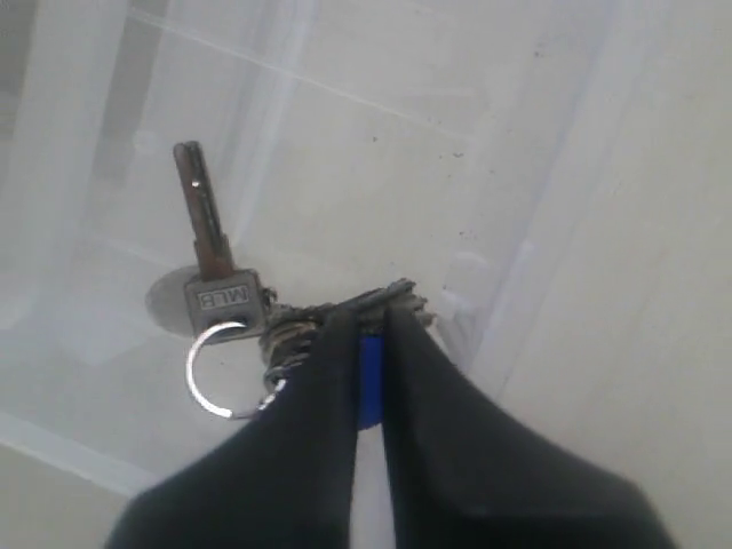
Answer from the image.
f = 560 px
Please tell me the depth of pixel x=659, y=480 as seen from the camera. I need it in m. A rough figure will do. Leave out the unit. 0.28
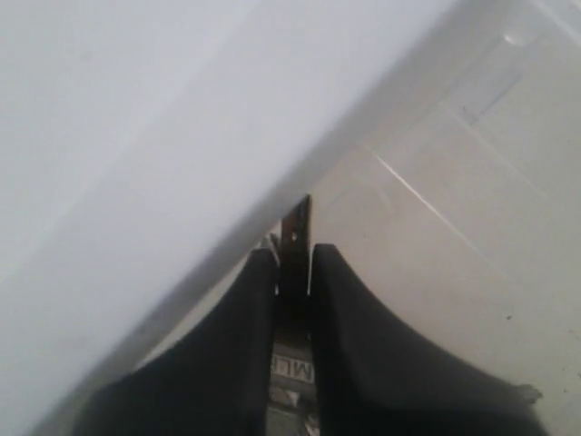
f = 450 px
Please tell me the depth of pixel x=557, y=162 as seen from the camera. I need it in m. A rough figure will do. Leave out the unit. 0.27
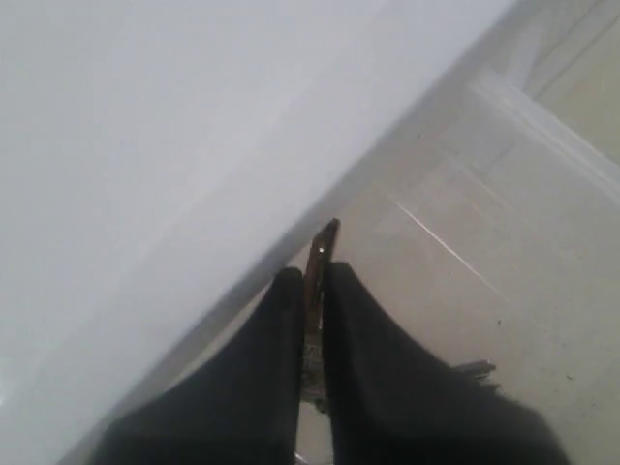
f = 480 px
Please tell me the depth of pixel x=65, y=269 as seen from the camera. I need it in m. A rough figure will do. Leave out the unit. 0.13
